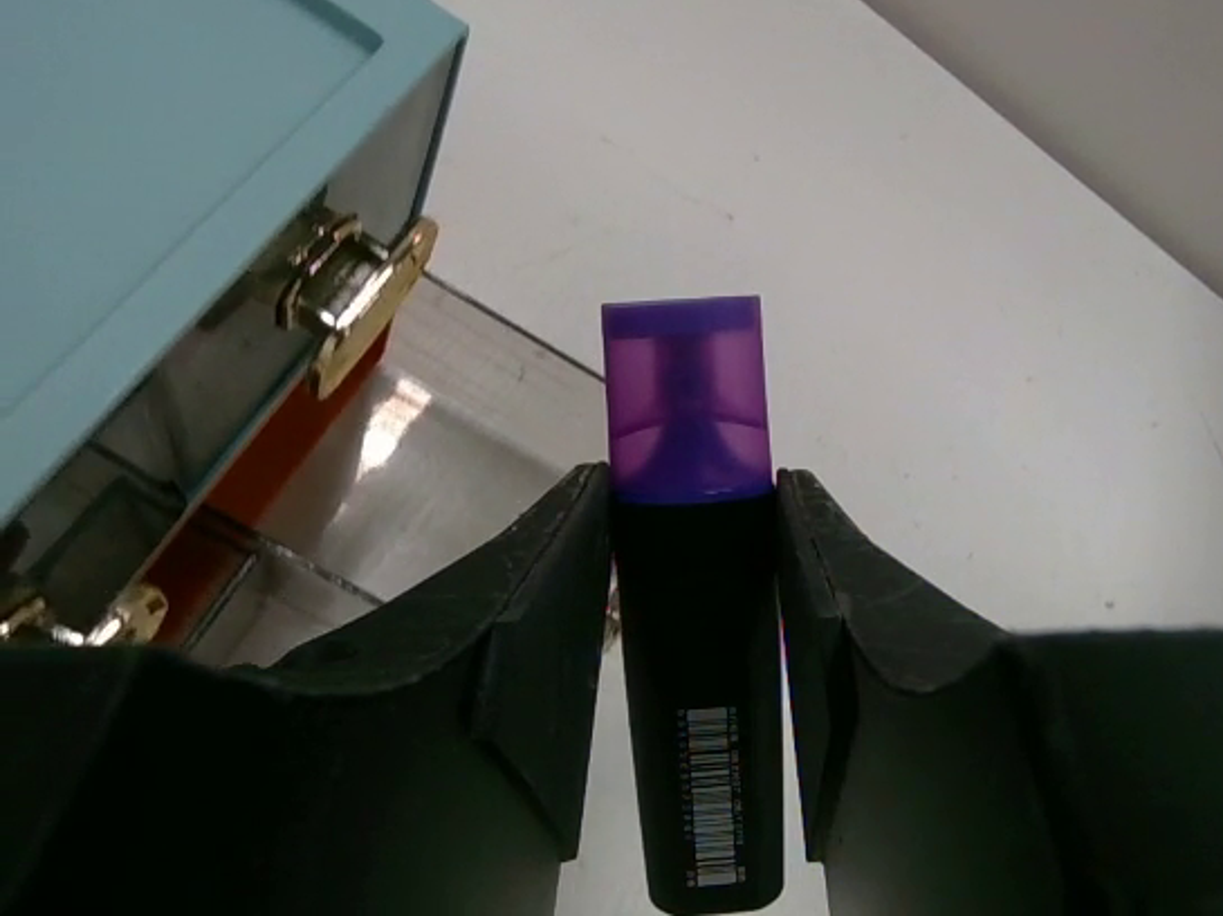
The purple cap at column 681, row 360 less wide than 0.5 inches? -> No.
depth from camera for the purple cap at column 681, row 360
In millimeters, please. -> 136 millimeters.
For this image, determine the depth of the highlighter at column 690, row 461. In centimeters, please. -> 13.5 centimeters.
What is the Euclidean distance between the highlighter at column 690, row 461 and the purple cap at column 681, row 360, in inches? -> 0.6 inches.
